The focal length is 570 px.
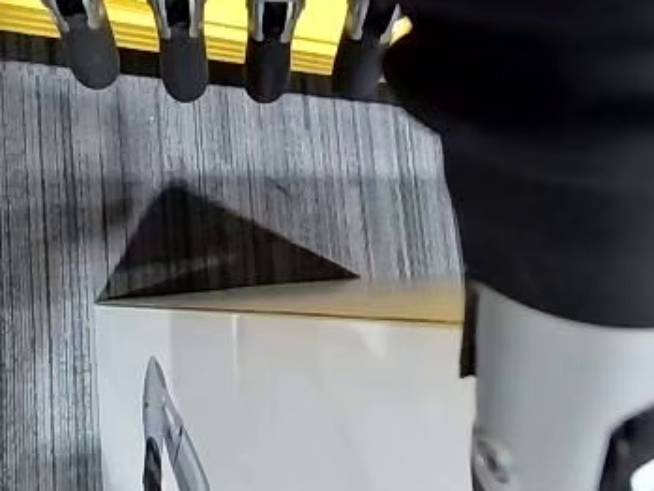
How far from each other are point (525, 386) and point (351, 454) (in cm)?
17.3

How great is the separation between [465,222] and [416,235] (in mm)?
744

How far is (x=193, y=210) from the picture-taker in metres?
0.621

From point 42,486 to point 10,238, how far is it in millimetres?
236

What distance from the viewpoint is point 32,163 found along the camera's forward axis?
1.749ft

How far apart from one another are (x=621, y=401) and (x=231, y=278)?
23.05 inches

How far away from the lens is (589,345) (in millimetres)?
64

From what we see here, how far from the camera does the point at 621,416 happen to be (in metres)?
0.070

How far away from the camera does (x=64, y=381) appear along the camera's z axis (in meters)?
0.529

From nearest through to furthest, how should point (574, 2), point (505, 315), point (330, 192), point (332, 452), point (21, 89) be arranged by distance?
point (574, 2) < point (505, 315) < point (332, 452) < point (21, 89) < point (330, 192)

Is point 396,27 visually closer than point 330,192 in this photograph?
Yes

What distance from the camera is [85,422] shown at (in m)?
0.536

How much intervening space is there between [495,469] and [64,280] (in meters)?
0.536

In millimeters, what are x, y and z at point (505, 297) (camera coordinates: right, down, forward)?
(20, 6, 68)

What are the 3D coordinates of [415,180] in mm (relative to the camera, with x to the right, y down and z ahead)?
(123, -92, 815)

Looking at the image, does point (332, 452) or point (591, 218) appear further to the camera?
point (332, 452)

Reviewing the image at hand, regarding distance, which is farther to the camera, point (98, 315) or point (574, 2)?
point (98, 315)

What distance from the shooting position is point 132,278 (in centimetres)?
57.5

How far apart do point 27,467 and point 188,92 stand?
488 mm

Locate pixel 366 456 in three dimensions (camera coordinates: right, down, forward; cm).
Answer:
(1.5, 8.1, 22.5)

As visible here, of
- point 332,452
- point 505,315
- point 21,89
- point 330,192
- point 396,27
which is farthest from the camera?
point 330,192

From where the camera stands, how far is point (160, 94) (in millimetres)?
615

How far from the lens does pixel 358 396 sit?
0.739 feet
